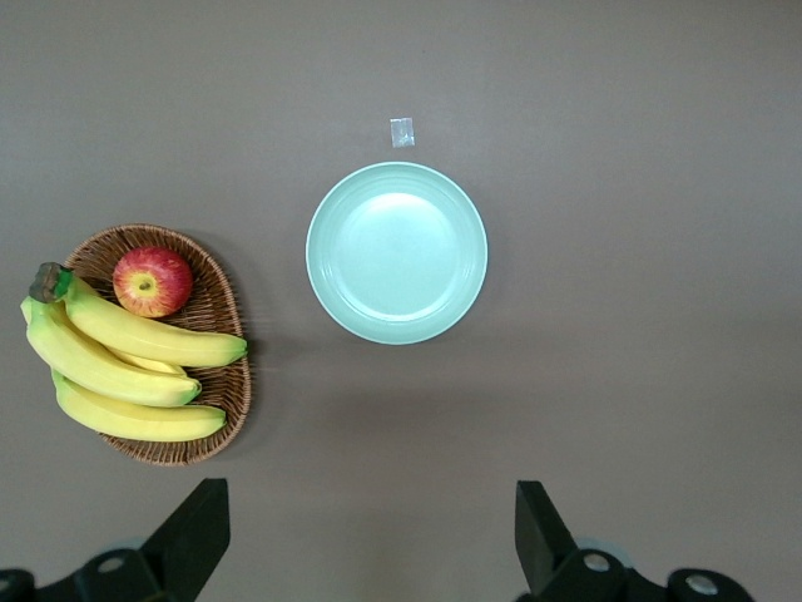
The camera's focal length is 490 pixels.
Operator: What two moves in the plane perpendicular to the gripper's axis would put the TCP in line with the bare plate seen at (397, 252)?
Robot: right by 0.2 centimeters and up by 8.8 centimeters
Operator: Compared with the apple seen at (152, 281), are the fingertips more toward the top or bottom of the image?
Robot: bottom
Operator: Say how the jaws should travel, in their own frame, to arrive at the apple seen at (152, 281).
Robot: left by 25.0 centimeters, up by 5.8 centimeters and forward by 33.8 centimeters
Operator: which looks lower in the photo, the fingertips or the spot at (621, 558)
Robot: the spot at (621, 558)
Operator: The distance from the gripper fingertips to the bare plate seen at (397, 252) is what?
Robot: about 40.0 centimeters
